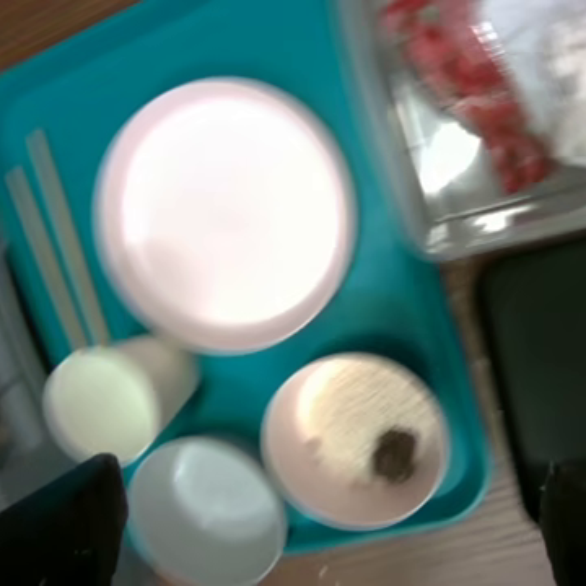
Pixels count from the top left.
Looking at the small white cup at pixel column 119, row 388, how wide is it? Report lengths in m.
0.094
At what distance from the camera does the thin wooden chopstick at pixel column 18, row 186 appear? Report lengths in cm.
41.0
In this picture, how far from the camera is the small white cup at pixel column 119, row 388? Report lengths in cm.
32.8
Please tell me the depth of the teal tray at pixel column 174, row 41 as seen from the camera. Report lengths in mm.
370
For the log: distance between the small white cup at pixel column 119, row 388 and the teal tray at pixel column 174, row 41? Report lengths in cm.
24.1
